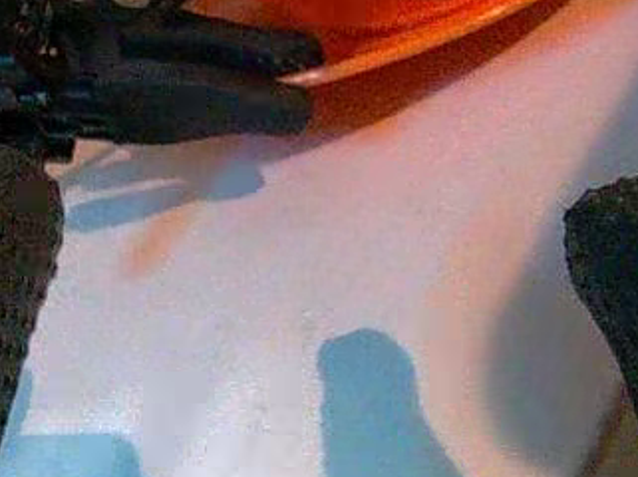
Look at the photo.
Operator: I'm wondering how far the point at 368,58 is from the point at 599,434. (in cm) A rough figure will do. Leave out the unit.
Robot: 12
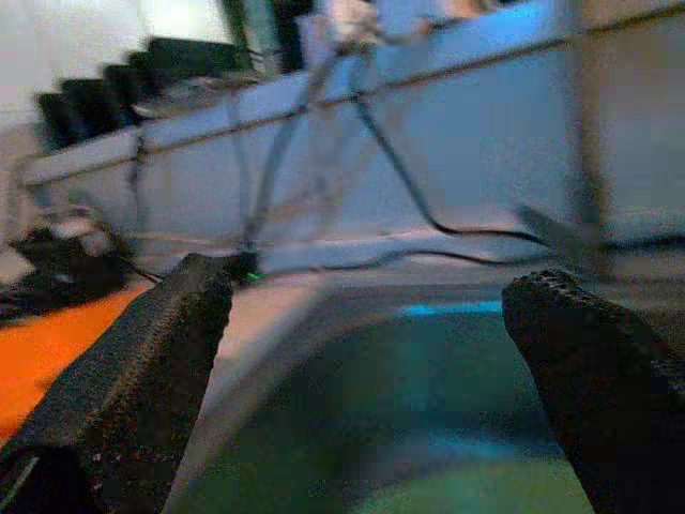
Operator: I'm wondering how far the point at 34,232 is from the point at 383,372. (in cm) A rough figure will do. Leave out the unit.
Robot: 64
